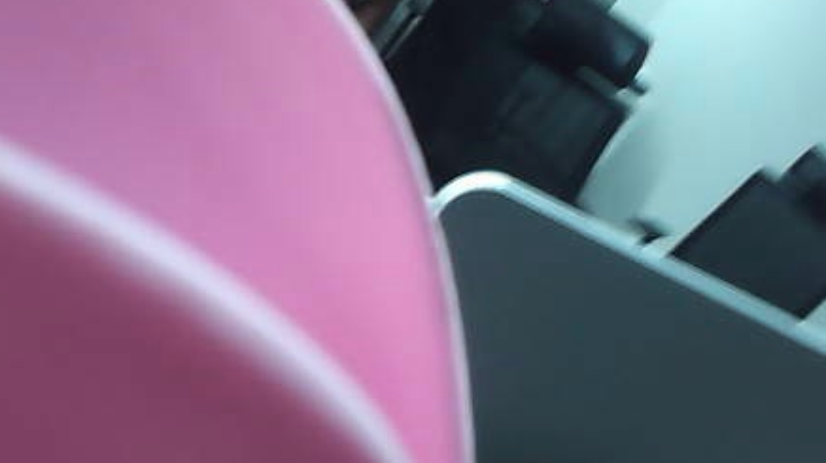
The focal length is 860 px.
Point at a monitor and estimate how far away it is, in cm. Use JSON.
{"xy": [757, 242], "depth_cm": 278.7}
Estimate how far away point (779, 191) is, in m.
2.766
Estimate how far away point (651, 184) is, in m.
4.155
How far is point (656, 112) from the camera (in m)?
4.283
